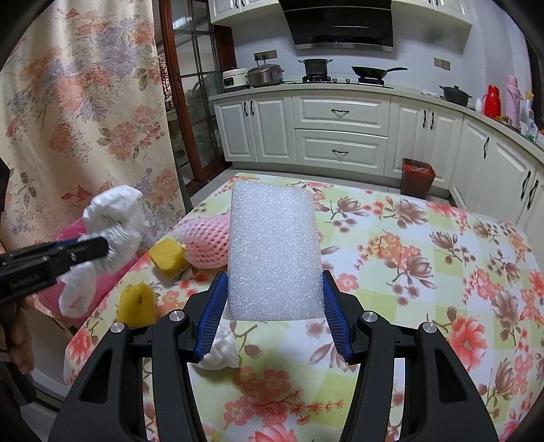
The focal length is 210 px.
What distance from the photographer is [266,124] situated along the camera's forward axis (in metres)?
1.614

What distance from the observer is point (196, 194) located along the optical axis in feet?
5.950

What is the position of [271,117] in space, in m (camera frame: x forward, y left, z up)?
(1.556, 0.018, 0.872)

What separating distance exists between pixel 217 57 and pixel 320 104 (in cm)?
132.8

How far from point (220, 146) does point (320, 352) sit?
7.279 ft

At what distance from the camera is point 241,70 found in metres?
1.526

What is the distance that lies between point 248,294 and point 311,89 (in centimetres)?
159.0

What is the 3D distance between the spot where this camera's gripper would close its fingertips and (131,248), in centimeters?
13.5

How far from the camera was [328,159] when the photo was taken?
1.588 m

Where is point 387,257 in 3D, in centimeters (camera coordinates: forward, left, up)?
(26.8, -16.4, -4.7)

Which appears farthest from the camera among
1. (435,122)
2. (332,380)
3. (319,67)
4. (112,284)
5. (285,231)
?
(319,67)

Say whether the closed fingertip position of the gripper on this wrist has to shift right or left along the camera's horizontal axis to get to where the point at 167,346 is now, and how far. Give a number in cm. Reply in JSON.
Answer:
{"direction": "left", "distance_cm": 3.7}

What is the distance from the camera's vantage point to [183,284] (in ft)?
0.912

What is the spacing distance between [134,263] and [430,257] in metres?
0.524

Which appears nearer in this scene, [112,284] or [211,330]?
[211,330]

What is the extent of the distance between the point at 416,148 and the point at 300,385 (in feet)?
5.302

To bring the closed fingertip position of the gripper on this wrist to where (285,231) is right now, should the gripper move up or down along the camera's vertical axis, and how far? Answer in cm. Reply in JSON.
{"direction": "up", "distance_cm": 3.3}

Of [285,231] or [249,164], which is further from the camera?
[249,164]

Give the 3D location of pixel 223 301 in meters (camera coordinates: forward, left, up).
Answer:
(0.101, 0.025, -0.039)

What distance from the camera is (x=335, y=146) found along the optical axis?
1.490 metres

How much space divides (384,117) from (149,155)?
1.433 metres

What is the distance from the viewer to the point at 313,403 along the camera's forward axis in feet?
0.468

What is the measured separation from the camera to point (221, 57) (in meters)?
1.644

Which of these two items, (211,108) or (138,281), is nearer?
(138,281)

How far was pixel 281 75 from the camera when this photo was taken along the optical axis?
5.069ft

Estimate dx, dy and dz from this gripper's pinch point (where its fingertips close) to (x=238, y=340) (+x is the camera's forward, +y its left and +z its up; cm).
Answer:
(7.7, 4.0, -9.3)

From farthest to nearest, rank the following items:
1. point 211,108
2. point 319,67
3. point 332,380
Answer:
point 211,108
point 319,67
point 332,380
